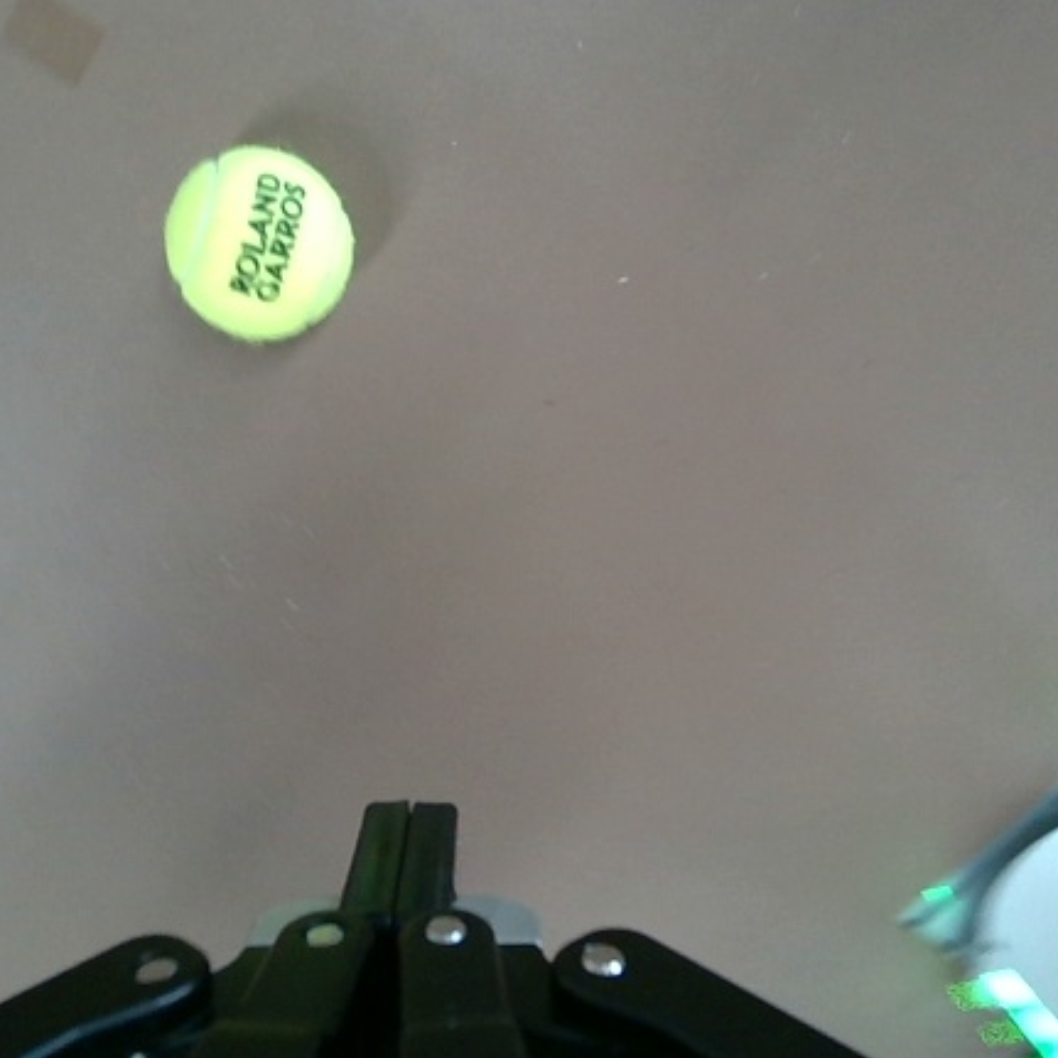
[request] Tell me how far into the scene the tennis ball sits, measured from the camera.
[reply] 32.7 centimeters
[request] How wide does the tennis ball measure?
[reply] 6.7 centimeters
